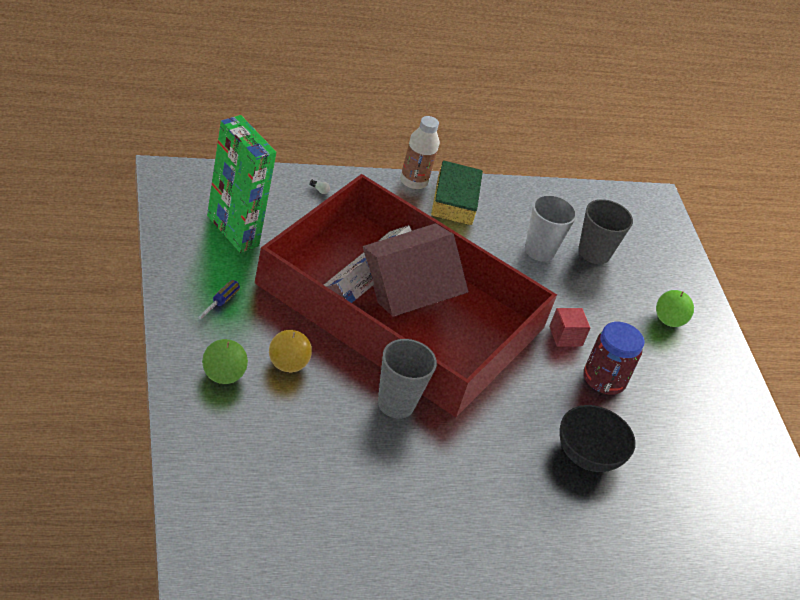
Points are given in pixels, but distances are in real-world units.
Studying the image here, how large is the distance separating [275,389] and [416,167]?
542 mm

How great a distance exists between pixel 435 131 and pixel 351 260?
27.5 cm

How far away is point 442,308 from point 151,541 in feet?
2.428

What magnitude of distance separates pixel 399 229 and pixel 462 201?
0.155 m

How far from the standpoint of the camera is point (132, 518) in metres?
2.544

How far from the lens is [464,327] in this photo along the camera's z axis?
7.115ft

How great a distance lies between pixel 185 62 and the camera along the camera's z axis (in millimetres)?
3562

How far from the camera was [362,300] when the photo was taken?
2165mm

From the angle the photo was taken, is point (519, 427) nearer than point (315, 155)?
Yes

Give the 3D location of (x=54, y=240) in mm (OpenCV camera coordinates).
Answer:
(-743, -128, 3010)

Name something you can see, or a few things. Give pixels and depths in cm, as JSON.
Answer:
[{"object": "cup", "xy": [603, 230], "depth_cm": 228.4}, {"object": "box", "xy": [241, 183], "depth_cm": 211.5}]

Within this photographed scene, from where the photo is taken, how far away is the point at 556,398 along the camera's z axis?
6.904ft

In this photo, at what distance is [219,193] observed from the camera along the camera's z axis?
217.9 cm

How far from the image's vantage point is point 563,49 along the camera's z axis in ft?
13.033

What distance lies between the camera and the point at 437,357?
2.110 m

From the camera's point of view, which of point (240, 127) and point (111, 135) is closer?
point (240, 127)

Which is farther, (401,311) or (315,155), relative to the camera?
(315,155)

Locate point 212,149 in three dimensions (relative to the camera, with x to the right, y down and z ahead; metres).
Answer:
(-0.447, -0.359, 3.337)
